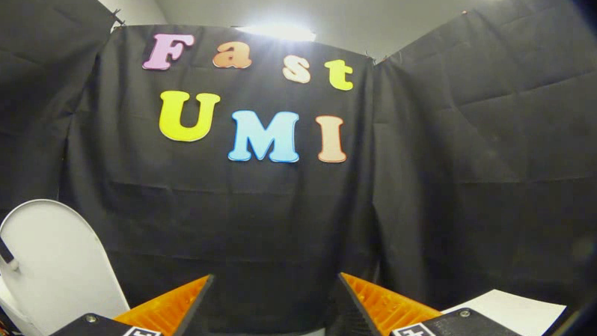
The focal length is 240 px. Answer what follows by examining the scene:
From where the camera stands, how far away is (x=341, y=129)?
1.47m

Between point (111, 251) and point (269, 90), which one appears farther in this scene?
point (269, 90)

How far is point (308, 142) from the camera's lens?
1.38m

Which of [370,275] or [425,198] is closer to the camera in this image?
[425,198]

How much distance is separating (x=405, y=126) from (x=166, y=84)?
4.490 feet

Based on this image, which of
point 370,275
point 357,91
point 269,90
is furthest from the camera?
point 357,91

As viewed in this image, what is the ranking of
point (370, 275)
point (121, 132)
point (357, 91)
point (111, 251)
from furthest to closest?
point (357, 91)
point (370, 275)
point (121, 132)
point (111, 251)

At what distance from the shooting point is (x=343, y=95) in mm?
1553

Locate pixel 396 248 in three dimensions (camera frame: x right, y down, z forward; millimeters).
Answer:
(476, 435, 1048)

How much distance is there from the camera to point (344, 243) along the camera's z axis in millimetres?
1327

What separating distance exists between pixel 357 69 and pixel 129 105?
1542mm

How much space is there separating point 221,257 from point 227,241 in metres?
0.10

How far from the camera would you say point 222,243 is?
3.633 feet

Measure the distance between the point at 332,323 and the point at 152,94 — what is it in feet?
5.92

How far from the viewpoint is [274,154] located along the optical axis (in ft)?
4.27

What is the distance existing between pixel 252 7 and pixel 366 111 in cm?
229.4

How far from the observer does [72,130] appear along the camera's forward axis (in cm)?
86.2

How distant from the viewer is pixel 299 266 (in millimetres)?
1208

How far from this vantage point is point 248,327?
41.01 inches

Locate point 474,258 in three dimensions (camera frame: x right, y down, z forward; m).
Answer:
(0.680, 0.382, 0.692)

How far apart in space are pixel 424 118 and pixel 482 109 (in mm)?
361

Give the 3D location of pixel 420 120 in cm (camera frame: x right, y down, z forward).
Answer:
(64.3, -28.6, 116.3)

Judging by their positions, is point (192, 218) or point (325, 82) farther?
point (325, 82)
